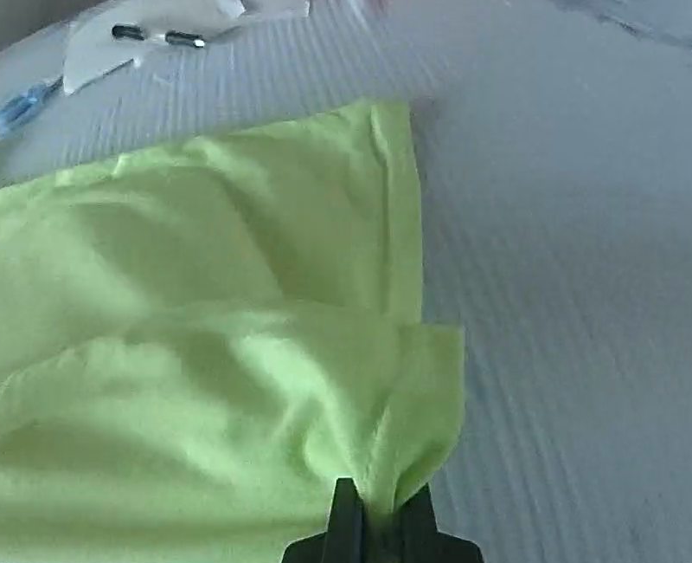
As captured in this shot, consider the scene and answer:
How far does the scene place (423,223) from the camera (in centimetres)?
29.3

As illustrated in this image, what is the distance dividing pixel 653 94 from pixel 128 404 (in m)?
0.389

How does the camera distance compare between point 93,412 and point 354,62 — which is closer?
point 93,412

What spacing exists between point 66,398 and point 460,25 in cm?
38.7

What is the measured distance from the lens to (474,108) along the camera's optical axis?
1.112 feet

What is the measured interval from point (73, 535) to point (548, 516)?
198 mm

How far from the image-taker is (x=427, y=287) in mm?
269

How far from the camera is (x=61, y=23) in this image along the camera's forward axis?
549 mm

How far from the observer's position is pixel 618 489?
200mm

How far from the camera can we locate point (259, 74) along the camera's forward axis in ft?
1.294

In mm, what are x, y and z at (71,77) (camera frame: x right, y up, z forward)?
(-269, 207, 450)

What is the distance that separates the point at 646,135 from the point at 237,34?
1.120 ft

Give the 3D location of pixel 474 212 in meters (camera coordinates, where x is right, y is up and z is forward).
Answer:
(0.071, 0.039, 0.291)

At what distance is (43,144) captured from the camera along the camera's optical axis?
402mm

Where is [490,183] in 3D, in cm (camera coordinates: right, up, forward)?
(8.3, 5.9, 30.2)

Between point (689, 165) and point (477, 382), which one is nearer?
point (477, 382)

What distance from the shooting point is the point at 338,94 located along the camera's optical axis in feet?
1.196

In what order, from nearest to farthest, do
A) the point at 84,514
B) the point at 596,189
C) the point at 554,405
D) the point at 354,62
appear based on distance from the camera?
the point at 84,514 → the point at 554,405 → the point at 596,189 → the point at 354,62

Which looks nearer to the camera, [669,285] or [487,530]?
[487,530]

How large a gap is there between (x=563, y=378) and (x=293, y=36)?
13.60 inches

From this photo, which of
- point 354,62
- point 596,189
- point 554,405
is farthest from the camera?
point 354,62

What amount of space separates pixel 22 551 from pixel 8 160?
0.358 m

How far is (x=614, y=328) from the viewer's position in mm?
242
